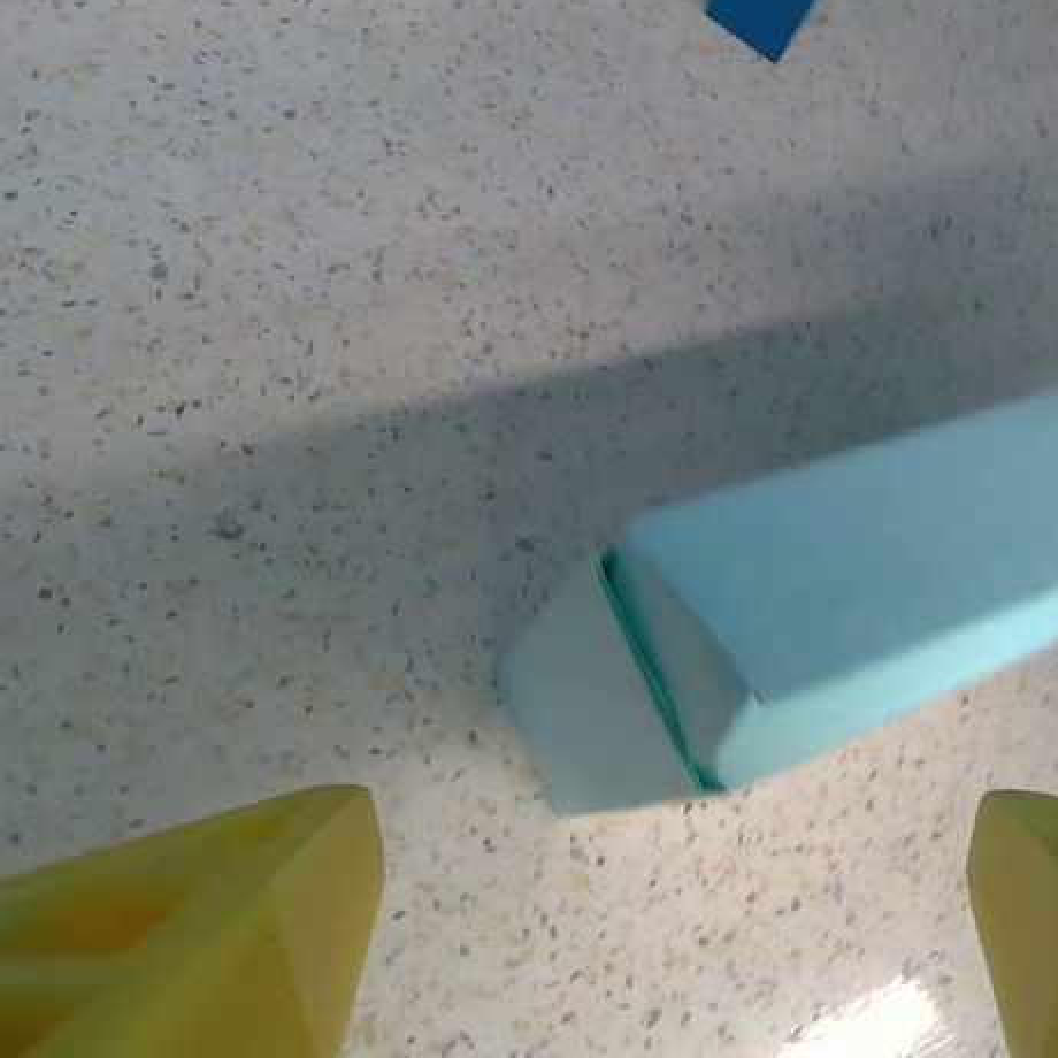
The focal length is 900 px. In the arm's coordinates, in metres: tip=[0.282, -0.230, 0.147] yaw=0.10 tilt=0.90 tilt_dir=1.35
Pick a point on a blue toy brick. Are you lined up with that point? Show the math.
Blue toy brick: at (762, 1)
Where the gripper would land if lowered straight down: (471, 840)
Error right in the picture: about 0.074 m
Error up in the picture: about 0.272 m
Picture right, in the arm's axes = (cos(yaw), sin(yaw)) = (cos(0.10), sin(0.10)) = (0.995, 0.100)
Picture up, in the arm's axes = (-sin(yaw), cos(yaw)) = (-0.100, 0.995)
Move = error right * picture right + error up * picture up = 0.074 * (0.995, 0.100) + 0.272 * (-0.100, 0.995) = (0.046, 0.278) m
Goal = tip + move = (0.282, -0.230) + (0.046, 0.278) = (0.328, 0.048) m
Distance to move = sqrt(0.046^2 + 0.278^2) = 0.282 m
Lined up (within 0.02 m)? 0.282 >= 0.02, so no
